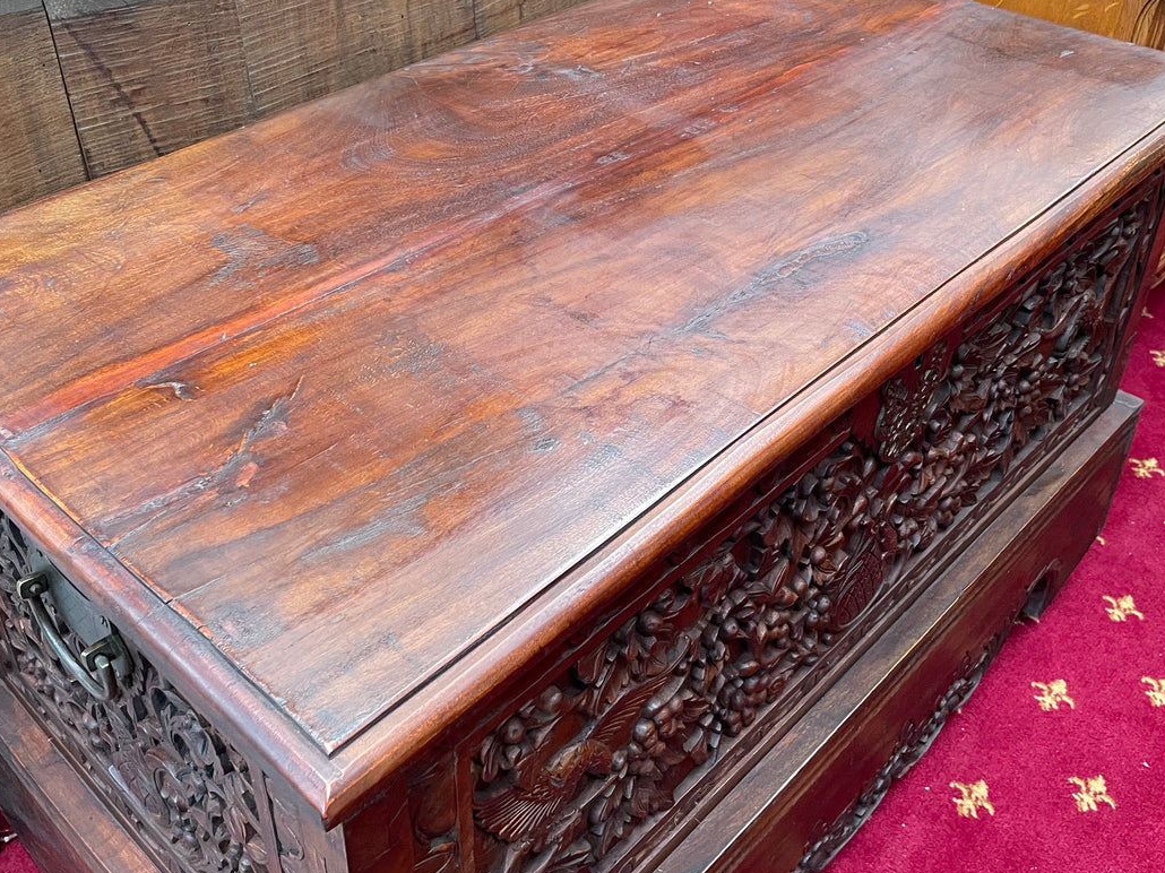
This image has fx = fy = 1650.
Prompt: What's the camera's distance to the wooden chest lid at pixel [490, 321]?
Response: About 4 ft.

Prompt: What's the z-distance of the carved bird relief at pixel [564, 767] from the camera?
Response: About 4 ft.

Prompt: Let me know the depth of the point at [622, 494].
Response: About 4 ft.

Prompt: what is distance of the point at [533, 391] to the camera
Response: About 4 ft.

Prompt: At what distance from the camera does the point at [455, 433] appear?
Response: About 4 ft.

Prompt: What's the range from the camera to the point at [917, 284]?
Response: About 4 ft.

